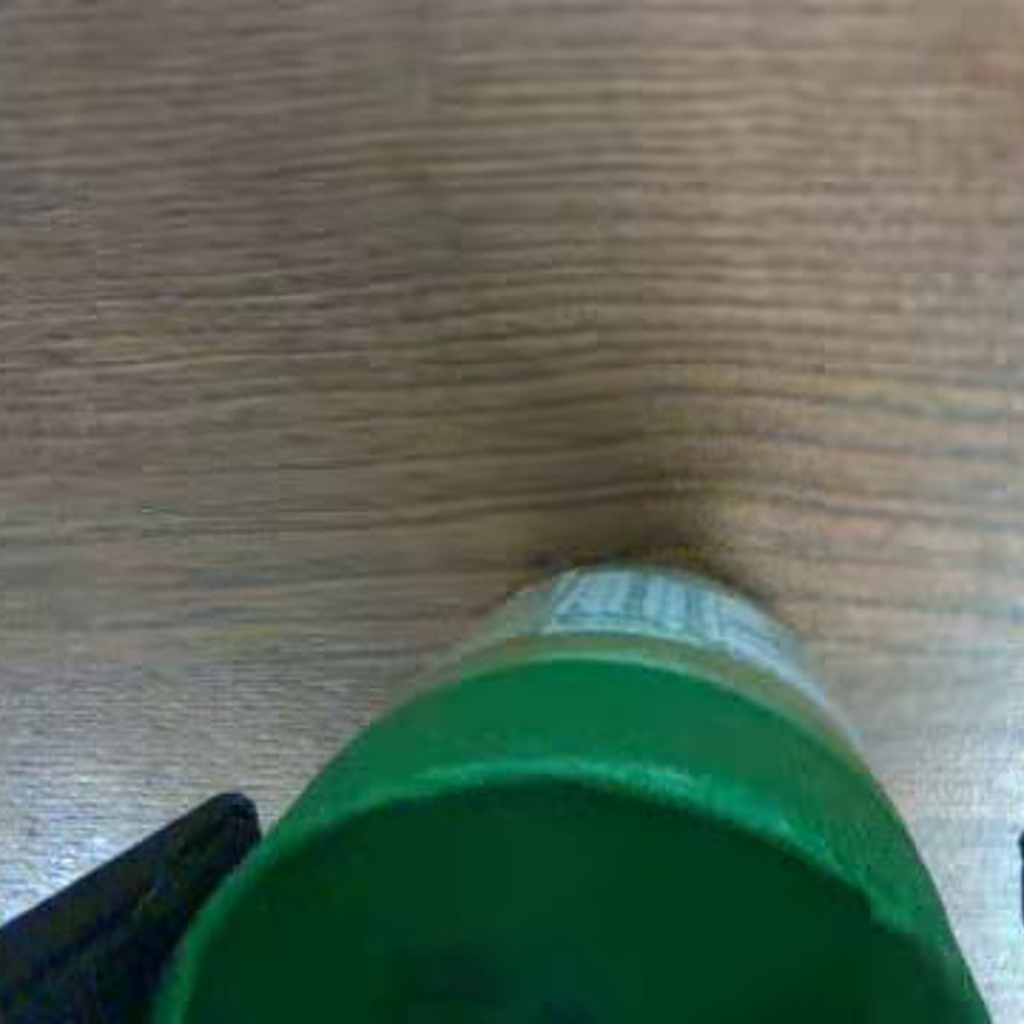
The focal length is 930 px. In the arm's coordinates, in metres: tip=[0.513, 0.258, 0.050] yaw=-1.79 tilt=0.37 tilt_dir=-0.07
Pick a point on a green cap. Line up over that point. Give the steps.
Green cap: pixel (590, 857)
Where the gripper would land: (632, 847)
Gap right in the image ≈ -0.001 m
Gap up in the image ≈ 0.013 m
Image right, in the arm's axes = (cos(yaw), sin(yaw)) = (cos(-1.79), sin(-1.79)) = (-0.217, -0.976)
Image up, in the arm's axes = (-sin(yaw), cos(yaw)) = (0.976, -0.217)
Move = gap right · image right + gap up · image up = -0.001 · (-0.217, -0.976) + 0.013 · (0.976, -0.217) = (0.013, -0.002) m
Goal = tip + move = (0.513, 0.258) + (0.013, -0.002) = (0.526, 0.256) m
Length of the move = √(0.013² + (-0.002)²) = 0.013 m
Already lined up (within 0.02 m)? 0.013 < 0.02, so yes
